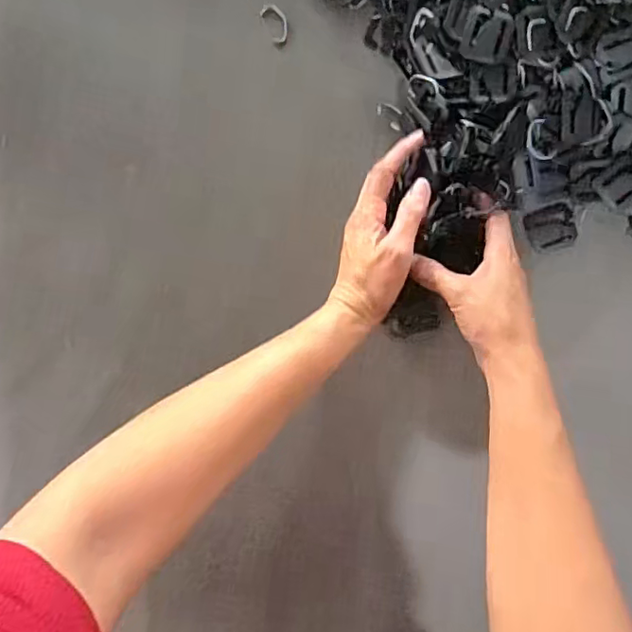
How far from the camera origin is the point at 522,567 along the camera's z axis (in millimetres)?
312

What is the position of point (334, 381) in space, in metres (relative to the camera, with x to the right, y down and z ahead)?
(0.018, 0.057, 0.509)

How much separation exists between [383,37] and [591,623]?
415mm

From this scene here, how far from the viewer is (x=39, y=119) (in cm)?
46.3

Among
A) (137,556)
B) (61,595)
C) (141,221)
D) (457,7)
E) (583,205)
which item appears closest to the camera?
(61,595)

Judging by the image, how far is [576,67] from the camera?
39.1 cm

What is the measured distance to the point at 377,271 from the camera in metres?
0.375

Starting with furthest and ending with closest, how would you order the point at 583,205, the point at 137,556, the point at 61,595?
1. the point at 583,205
2. the point at 137,556
3. the point at 61,595

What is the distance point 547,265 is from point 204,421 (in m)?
0.308

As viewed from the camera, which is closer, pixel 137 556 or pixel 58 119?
pixel 137 556

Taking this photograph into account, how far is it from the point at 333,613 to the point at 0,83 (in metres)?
0.528

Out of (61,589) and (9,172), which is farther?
(9,172)

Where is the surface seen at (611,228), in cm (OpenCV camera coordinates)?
(24.6, -7.3, 44.1)

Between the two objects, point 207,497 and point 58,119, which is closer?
point 207,497

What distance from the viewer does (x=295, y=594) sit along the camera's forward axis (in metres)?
0.509

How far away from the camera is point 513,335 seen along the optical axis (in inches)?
13.52

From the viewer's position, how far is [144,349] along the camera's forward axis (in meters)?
0.495

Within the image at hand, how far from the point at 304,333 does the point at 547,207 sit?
0.231 metres

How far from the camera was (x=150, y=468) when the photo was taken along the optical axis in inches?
11.78

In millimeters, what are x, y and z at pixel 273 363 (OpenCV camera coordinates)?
(-25, 28, 351)

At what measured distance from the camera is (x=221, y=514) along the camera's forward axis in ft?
1.684

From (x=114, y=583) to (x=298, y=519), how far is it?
0.804 ft

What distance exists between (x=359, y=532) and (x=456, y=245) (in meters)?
0.264
